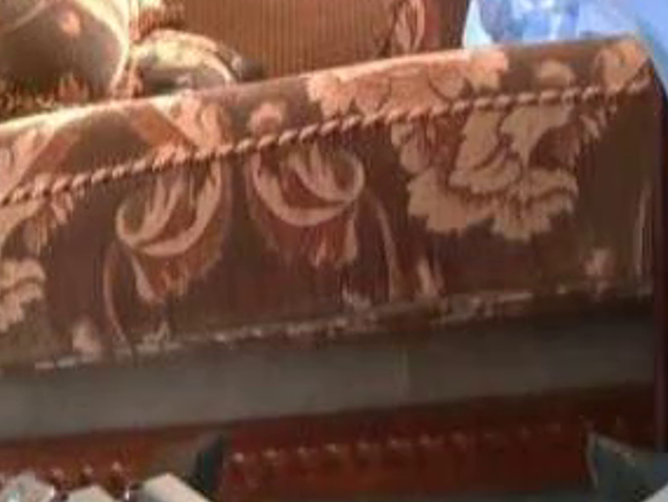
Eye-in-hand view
From the camera, how far is the spot at pixel (357, 146), in millimeters?
Answer:
about 842mm
From the camera, how far is the spot at pixel (416, 85), in millimeters?
Answer:
about 865mm
From the camera, how far is the spot at pixel (481, 409), in millimeters?
Answer:
about 952mm
From the camera, how far is the spot at pixel (289, 48), in millimeters?
Answer:
about 1661mm
From the camera, how far is the spot at pixel (298, 198), in millimeters?
Answer:
about 848mm
From the camera, how far is the spot at pixel (261, 322), in millimeters?
Answer:
about 866mm
